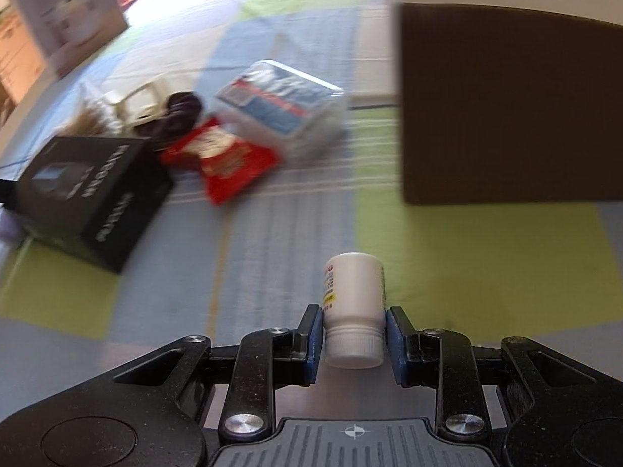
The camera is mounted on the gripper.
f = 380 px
Of the white bottle seen at (353,302) and the red snack packet seen at (227,161), is the white bottle seen at (353,302) the one that isn't nearer the camera?
A: no B: yes
Answer: A
Which side of the red snack packet seen at (227,161), right or left as the camera sees it, would you poke so that it slides farther from the white bottle seen at (353,302)?
A: right B: left
Answer: A
Sliding the red snack packet seen at (227,161) straight sideways in the image until it meets the white bottle seen at (353,302), which direction would it travel: right or left?
A: left B: right
Answer: B
With y measured upward from the image's bottom edge, which of the white bottle seen at (353,302) or the red snack packet seen at (227,161) comes first when sorting by y descending?
A: the red snack packet B: the white bottle
Answer: A
